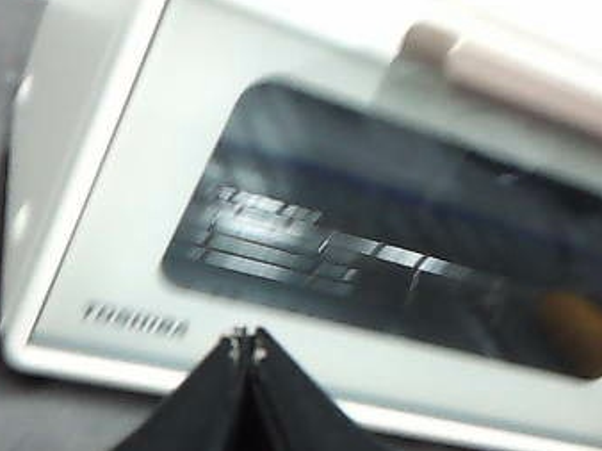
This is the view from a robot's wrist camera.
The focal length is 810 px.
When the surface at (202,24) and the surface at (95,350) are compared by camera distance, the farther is the surface at (95,350).
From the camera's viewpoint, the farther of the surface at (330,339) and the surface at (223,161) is the surface at (330,339).
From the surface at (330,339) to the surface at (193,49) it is 13.9 centimetres.
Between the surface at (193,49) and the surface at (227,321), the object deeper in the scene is the surface at (227,321).
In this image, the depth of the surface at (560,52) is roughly 26.5 centimetres.
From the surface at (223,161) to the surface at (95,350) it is 9.1 centimetres.
